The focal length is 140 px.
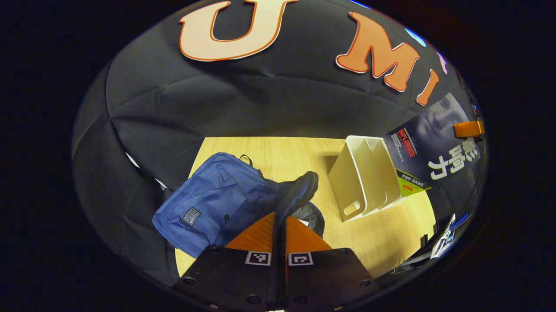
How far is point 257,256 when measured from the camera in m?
0.064

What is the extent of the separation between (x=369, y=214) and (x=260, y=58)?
0.651 meters

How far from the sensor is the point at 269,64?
0.287m

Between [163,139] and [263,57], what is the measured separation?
0.527 meters

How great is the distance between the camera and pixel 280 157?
0.548 m

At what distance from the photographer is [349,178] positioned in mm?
357

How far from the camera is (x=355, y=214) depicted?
1.025ft

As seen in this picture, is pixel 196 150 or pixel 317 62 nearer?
pixel 317 62

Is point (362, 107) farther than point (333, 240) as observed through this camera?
Yes

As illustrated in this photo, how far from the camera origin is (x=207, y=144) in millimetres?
552

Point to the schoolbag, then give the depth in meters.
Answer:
(217, 203), 0.298 meters

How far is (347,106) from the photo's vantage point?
43.5 cm

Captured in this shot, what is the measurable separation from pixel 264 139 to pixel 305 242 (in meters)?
0.552

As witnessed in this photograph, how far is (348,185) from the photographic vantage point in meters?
0.365

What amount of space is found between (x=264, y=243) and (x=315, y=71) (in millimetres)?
436

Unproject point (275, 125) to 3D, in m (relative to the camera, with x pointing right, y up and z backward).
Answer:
(-0.011, 0.152, -0.531)

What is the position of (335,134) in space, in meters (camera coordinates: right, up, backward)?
(0.264, 0.133, -0.595)

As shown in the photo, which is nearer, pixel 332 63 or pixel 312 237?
pixel 312 237
